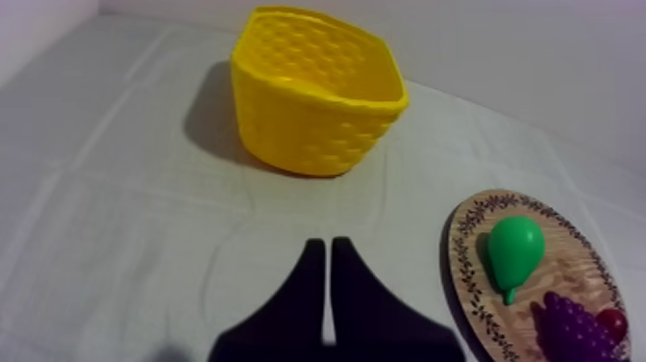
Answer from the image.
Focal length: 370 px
Depth of the grey-white cloth at (x=125, y=193) from the viewer? Tell me briefly. The depth is 0.335 m.
What's the distance from my viewpoint to the surface at (x=627, y=72)? Tell me briefly. 0.643 m, roughly.
Can you tell how far the surface at (x=435, y=306) is from the camera? Tell me briefly. About 0.335 m from the camera.
Depth-wise, the surface at (x=112, y=73) or the surface at (x=410, y=129): which comes first? Tell me briefly. The surface at (x=112, y=73), I think.
Which is the more faraway one, the surface at (x=605, y=167) or the surface at (x=463, y=205)? Tell me briefly. The surface at (x=605, y=167) is the more distant one.
The surface at (x=328, y=29) — depth? Tell me briefly. Somewhere near 0.508 m.
